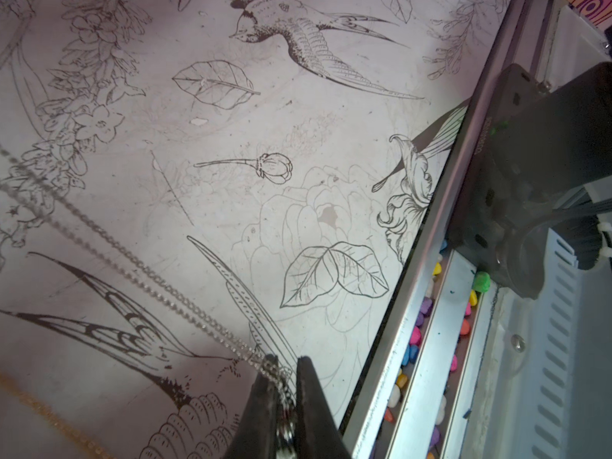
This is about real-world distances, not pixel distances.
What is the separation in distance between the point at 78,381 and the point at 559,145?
0.956 feet

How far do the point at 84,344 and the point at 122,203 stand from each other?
0.060 m

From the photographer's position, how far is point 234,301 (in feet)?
0.414

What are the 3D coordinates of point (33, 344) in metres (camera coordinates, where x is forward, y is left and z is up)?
(0.096, 0.109, -0.043)

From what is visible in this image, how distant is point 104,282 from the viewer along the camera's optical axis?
10.9 cm

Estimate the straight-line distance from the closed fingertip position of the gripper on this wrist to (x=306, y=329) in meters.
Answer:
0.040

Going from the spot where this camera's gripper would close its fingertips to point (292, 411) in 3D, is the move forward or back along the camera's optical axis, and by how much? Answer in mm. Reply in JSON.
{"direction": "back", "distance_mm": 25}

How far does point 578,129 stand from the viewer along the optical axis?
0.170 metres

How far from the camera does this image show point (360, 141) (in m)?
0.180

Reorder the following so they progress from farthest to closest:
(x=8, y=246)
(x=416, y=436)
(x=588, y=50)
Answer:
(x=588, y=50), (x=416, y=436), (x=8, y=246)

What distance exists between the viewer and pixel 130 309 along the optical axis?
0.110m

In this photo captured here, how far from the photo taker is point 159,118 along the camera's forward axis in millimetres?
135

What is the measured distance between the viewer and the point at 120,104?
12.9 centimetres

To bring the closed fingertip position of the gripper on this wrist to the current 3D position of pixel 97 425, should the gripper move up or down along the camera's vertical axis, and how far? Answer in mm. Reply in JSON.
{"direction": "down", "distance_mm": 24}

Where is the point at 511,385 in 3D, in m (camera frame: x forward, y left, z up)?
(0.165, -0.123, -0.088)

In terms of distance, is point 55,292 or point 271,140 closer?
point 55,292

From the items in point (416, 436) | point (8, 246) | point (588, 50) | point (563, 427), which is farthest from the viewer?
point (588, 50)

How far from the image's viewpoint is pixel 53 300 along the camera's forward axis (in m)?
0.101

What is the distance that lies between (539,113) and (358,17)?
0.491ft

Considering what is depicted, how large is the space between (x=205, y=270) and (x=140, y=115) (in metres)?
0.086

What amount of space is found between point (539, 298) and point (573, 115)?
0.374ft

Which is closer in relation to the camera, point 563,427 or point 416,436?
point 416,436

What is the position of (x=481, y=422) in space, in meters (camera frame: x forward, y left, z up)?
(0.153, -0.097, -0.101)

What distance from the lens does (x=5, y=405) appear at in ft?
0.292

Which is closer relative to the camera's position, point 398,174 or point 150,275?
point 150,275

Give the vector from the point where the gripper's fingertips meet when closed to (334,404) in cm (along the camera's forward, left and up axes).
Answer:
(3.6, -2.1, -3.3)

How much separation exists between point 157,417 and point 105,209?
0.090 metres
